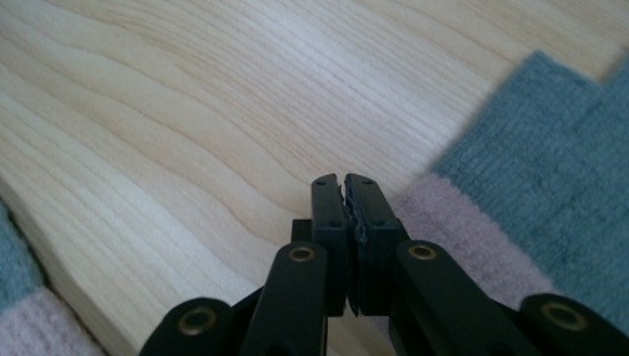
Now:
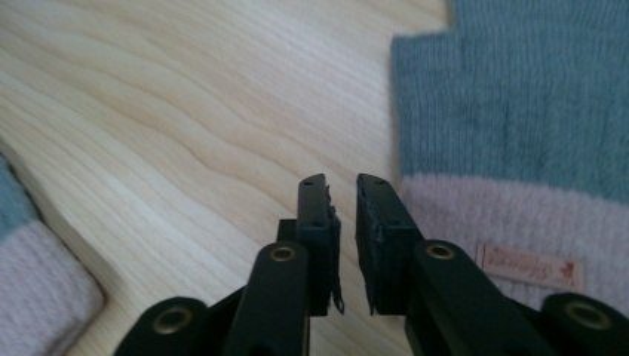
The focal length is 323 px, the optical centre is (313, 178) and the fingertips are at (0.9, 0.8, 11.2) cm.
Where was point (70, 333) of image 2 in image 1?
out of view
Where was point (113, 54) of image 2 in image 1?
[136, 81]
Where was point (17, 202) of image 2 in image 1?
[18, 264]
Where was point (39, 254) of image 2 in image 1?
[46, 337]
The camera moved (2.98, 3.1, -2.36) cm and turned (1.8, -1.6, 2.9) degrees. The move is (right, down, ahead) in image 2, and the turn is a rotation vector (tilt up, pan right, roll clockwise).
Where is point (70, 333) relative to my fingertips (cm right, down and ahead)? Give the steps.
Same point in image 1: out of view, so can't triangulate
Depth ≈ 13.6 cm
Right of the camera = (x − centre x) × depth / focal length = (70 − 313) × 13.6 / 323 = -10.2 cm
Down from the camera = (y − centre y) × depth / focal length = (333 − 178) × 13.6 / 323 = 6.5 cm
Offset = (right, down, depth) − fingertips = (-10.2, 6.5, 13.6) − (0.9, 0.8, 11.2) = (-11.1, 5.7, 2.4) cm
Would closing now pinch that exact spot? no
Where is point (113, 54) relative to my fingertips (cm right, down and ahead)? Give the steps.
Same point in image 1: (136, 81)
Lens distortion: small
With the camera's turn undone = (136, 81) rotated by (-1.8, 1.6, -2.9) degrees = (145, 102)
Shift in y = 102 − 54 = 48 px
Pixels from centre = 102 − 178 = -76 px
Depth = (focal length × move down − pixels from centre × move ahead) / shift = (323 × 3.1 − (-76) × (-2.36)) / 48 = (1001.3 − 179.36) / 48 = 821.94 / 48 = 17.1 cm
Right of the camera ≈ -10.7 cm
Down from the camera ≈ -6.7 cm
Offset = (right, down, depth) − fingertips = (-10.7, -6.7, 17.1) − (0.9, 0.8, 11.2) = (-11.6, -7.5, 5.9) cm
Would closing now pinch that exact spot? no
